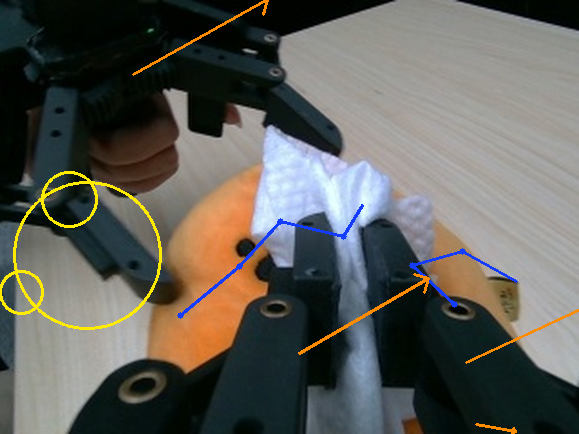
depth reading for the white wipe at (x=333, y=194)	10.8 centimetres
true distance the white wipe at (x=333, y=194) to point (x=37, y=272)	25.4 centimetres
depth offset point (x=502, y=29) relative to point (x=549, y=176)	19.3 centimetres
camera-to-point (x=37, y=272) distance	27.6 centimetres
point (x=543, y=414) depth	4.5 centimetres
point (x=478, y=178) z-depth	27.9 centimetres
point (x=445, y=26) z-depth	49.5 centimetres
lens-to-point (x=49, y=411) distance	20.1 centimetres
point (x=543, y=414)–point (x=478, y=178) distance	26.3 centimetres
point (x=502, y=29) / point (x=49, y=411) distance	56.1 centimetres
